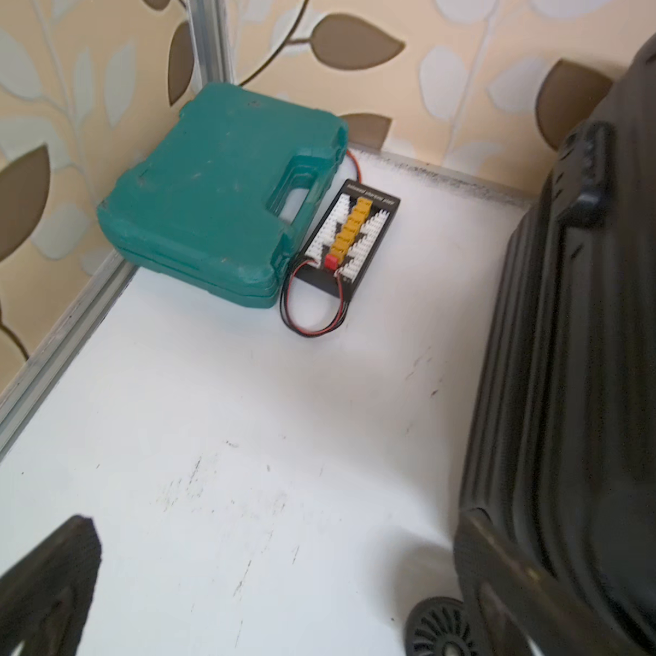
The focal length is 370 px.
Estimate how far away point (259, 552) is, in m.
0.265
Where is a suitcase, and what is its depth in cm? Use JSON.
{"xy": [188, 212], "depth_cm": 34.3}
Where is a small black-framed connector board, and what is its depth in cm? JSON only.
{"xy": [352, 228], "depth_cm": 37.6}
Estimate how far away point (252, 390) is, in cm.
32.1
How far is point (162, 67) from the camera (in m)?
0.420
